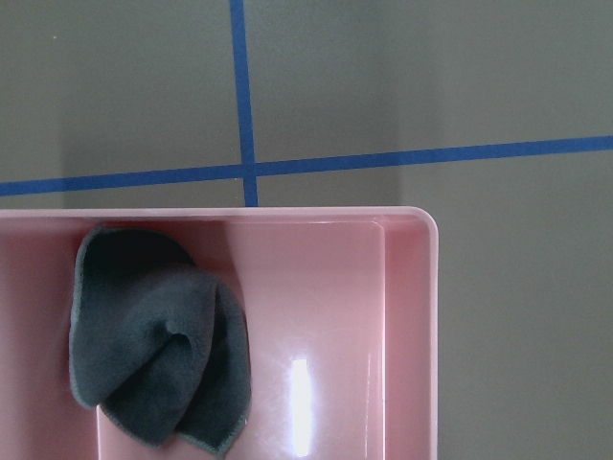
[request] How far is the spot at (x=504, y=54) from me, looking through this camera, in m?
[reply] About 0.323 m.
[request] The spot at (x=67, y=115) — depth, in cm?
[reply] The spot at (x=67, y=115) sits about 33.1 cm away.
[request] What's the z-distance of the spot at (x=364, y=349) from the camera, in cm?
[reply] Its depth is about 33.4 cm.
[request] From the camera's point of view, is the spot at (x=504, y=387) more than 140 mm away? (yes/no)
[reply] Yes.
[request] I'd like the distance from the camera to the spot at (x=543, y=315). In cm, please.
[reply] The spot at (x=543, y=315) sits about 33.4 cm away.
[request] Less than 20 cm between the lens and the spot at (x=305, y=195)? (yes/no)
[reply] No.
